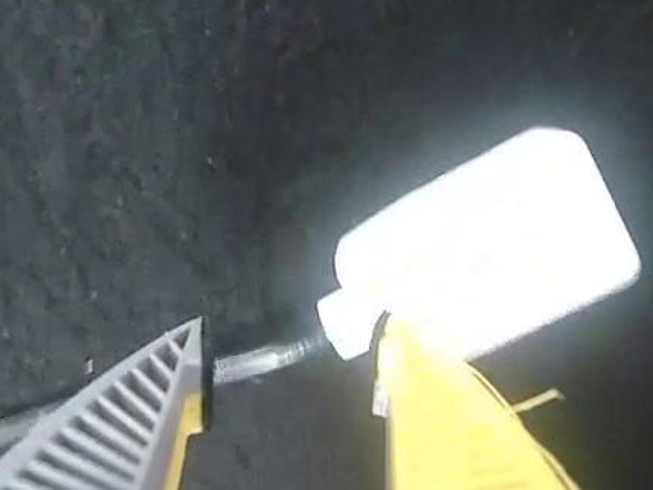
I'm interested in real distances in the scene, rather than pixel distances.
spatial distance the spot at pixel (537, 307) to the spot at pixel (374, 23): 6.5 cm.
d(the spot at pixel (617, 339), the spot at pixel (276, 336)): 7.4 cm.
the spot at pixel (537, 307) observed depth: 13.6 cm.
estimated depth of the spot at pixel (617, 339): 15.6 cm.
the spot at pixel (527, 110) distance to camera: 14.6 cm.
